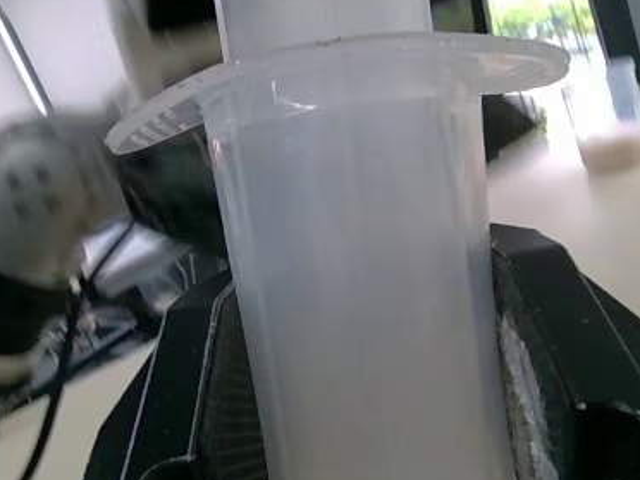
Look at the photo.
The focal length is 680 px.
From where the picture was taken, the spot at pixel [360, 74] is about 75 mm away.
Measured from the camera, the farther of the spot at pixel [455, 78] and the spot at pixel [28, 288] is the spot at pixel [28, 288].
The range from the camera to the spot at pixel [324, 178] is 77 mm.
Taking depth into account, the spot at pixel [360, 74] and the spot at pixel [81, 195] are 205 mm apart.
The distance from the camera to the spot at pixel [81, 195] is 257 mm.
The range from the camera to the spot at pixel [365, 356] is 80 mm.
